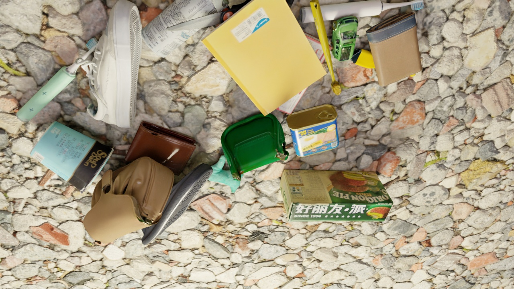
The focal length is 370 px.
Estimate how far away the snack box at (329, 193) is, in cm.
85.9
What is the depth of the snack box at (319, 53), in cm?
70.3
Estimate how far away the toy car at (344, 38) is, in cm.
66.1
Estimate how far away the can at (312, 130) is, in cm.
77.6
